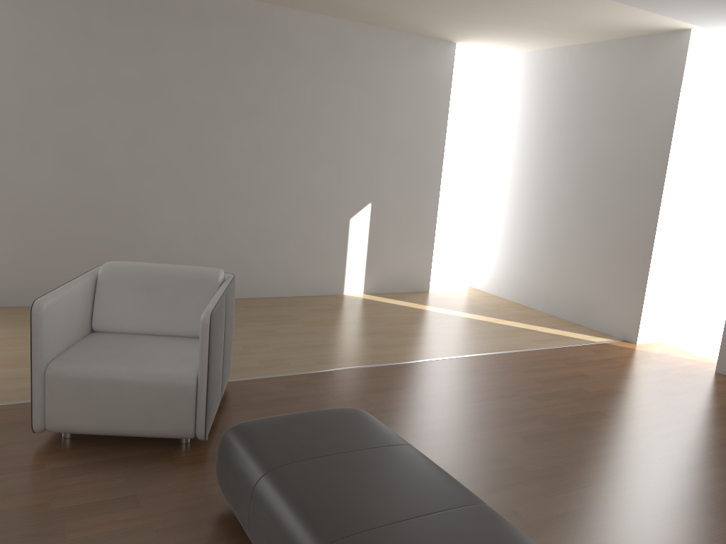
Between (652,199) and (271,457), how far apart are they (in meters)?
4.32

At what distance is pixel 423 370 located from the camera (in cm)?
424

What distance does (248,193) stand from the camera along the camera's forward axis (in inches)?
221

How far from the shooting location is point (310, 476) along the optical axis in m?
2.05

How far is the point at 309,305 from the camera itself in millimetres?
5744

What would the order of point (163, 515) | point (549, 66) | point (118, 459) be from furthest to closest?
1. point (549, 66)
2. point (118, 459)
3. point (163, 515)

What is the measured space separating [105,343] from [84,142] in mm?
2454

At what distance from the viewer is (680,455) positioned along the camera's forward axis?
3271mm

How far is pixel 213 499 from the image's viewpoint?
2.49m

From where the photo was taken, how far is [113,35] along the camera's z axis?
4.84m

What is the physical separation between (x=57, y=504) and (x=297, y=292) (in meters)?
3.80

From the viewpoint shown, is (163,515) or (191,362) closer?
(163,515)

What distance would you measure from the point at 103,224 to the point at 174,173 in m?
0.71

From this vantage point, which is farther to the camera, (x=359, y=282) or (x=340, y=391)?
(x=359, y=282)

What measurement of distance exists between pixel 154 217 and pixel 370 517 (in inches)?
159

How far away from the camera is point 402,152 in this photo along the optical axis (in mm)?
6324

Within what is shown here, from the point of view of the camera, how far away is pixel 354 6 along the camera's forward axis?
5.21 metres

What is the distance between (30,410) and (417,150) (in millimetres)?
4406

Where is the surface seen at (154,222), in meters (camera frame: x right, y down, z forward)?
(-1.75, -0.41, 5.27)

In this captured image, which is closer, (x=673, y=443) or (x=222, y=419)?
(x=222, y=419)

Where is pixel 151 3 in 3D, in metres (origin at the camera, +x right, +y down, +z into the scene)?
(-1.66, -2.11, 4.93)

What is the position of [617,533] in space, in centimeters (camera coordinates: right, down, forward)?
(101, 104, 251)

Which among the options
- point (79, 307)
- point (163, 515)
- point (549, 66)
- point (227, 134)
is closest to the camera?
point (163, 515)
